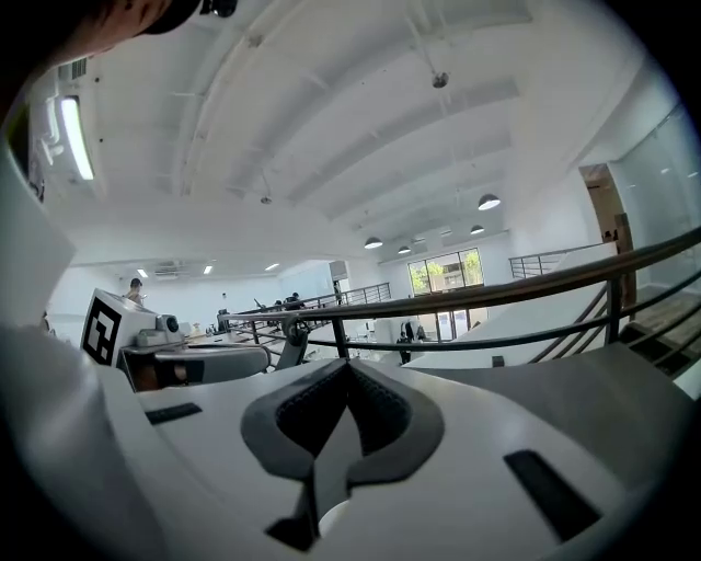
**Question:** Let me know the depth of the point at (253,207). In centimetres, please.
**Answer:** Close to 370.1cm.

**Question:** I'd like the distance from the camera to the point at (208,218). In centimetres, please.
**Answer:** The depth is 293.3cm.

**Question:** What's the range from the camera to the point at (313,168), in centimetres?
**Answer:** 335.6cm or so.

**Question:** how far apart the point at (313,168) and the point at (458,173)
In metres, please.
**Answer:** I get 3.910m.

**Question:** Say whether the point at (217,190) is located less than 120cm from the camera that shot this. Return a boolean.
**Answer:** false

